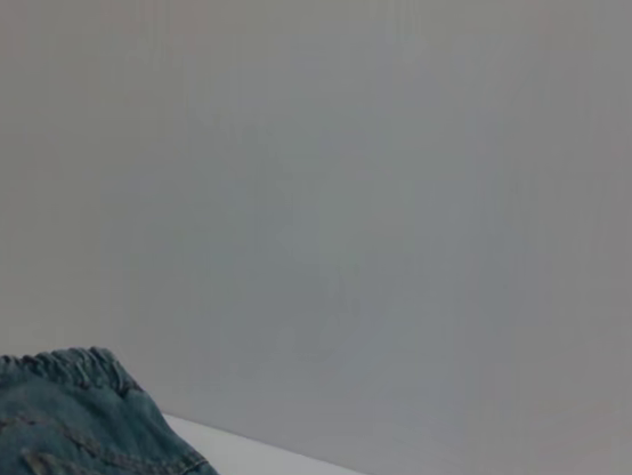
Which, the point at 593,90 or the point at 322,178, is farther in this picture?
the point at 322,178

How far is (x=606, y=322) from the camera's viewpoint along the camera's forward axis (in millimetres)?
390

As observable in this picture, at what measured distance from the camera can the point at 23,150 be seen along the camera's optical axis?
57.6 centimetres

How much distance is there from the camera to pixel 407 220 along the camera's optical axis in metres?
0.435

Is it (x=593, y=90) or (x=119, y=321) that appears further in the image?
(x=119, y=321)

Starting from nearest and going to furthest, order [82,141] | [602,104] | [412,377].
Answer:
[602,104], [412,377], [82,141]

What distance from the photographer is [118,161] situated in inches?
21.02

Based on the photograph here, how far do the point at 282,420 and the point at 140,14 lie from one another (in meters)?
0.311

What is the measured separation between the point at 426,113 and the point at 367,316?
0.136 m

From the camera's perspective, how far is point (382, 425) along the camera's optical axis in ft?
1.503

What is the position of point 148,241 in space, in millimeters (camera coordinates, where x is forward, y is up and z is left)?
(530, -3, 127)

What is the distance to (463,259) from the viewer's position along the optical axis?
42.2 cm

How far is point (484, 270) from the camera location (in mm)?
417

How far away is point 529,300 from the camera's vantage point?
407 millimetres

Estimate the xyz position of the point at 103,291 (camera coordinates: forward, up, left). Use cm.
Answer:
(55.5, -4.3, 16.9)

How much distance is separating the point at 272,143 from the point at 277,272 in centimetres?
8.9

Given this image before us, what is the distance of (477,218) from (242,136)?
0.569ft

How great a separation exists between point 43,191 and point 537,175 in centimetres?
39.0

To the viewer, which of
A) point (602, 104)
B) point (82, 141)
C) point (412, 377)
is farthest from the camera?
point (82, 141)

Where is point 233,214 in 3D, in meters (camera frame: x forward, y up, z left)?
(0.493, 0.017, 0.059)

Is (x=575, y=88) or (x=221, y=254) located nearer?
(x=575, y=88)

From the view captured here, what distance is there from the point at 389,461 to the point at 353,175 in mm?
191

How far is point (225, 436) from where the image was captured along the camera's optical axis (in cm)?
50.7
